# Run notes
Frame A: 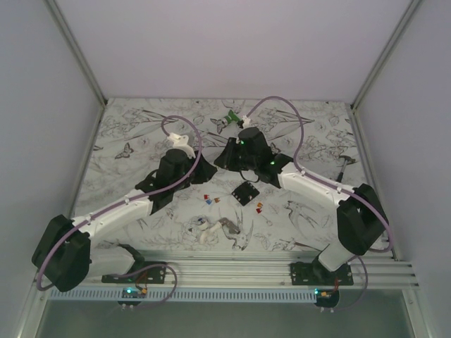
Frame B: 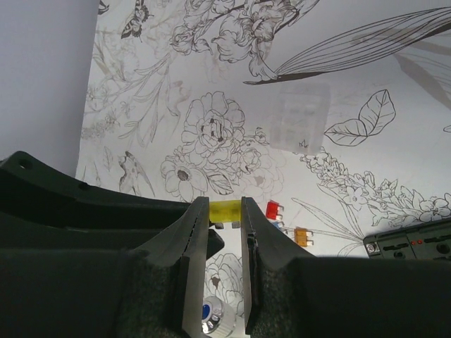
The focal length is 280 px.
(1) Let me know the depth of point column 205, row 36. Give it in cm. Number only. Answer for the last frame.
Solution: 37.3
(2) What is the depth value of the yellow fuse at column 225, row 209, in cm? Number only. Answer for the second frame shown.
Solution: 14.4
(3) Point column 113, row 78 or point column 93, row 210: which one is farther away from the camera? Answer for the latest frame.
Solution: point column 113, row 78
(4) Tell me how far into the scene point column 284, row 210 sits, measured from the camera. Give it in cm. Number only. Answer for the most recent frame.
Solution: 30.8
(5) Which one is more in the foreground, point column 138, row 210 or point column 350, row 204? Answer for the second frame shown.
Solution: point column 138, row 210
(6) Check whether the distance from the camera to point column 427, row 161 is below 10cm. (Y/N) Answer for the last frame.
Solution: N
